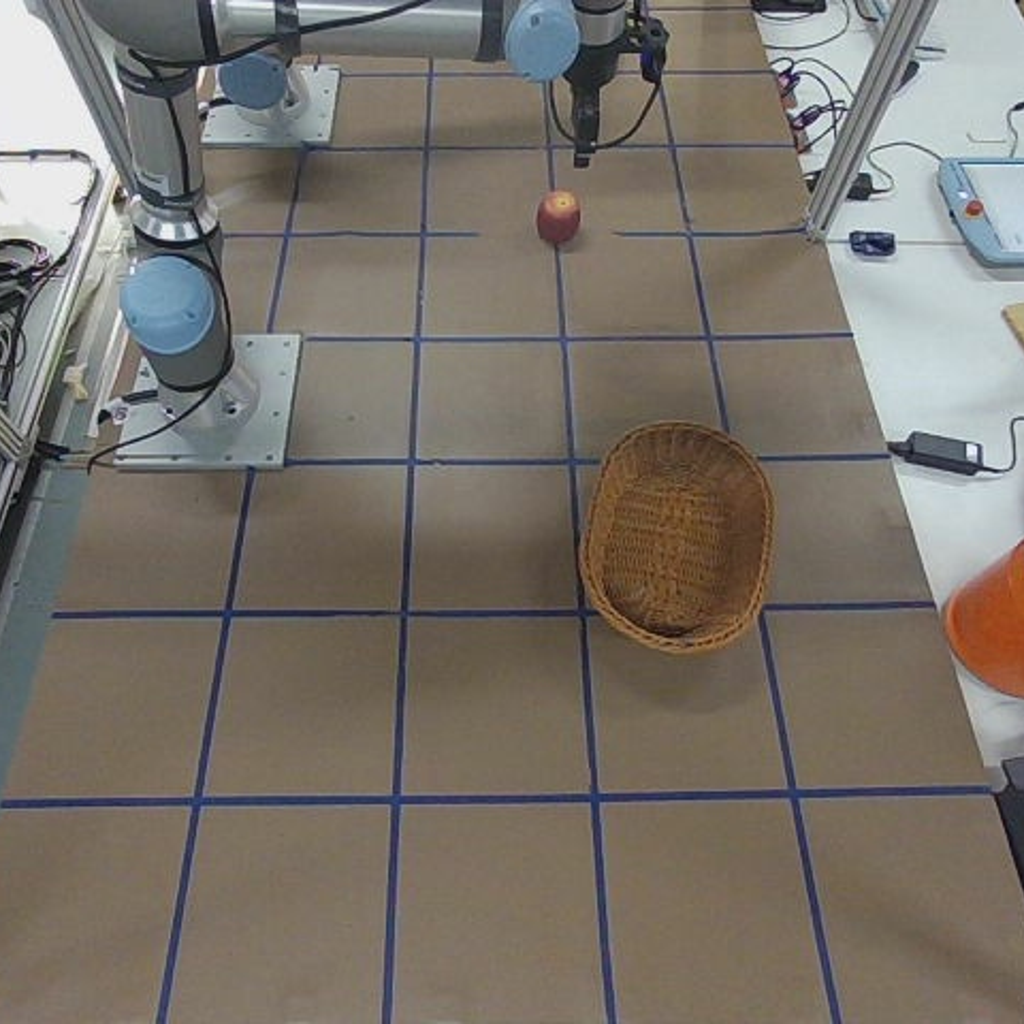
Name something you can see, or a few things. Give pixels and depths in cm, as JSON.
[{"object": "black power adapter", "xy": [926, 451], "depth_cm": 125.3}]
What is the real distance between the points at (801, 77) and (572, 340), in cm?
98.1
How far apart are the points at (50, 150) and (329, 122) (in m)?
1.47
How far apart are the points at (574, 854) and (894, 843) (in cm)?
37.2
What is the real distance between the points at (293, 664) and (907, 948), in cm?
78.6
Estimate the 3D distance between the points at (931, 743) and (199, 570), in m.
0.98
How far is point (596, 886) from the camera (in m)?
0.90
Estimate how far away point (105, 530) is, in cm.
112.4
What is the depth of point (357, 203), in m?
1.46
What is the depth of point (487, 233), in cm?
142.1
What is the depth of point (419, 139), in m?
1.55
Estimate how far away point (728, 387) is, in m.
1.25
